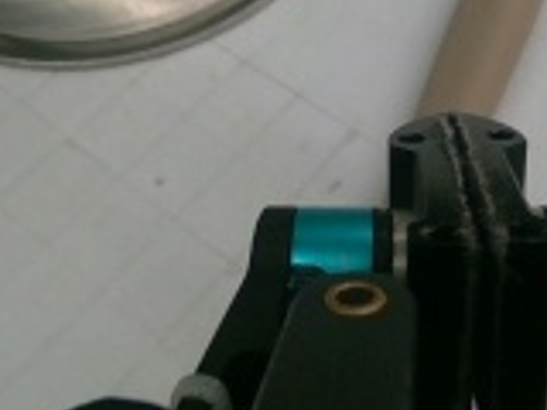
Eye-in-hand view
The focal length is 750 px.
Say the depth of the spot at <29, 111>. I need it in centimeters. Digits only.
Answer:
20.9
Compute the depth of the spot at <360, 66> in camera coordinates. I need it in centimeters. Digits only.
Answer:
20.6
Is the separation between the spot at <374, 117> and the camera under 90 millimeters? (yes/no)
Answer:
No
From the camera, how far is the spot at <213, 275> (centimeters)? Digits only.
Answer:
17.9
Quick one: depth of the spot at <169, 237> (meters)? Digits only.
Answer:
0.186
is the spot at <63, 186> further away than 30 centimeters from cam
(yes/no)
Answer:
No
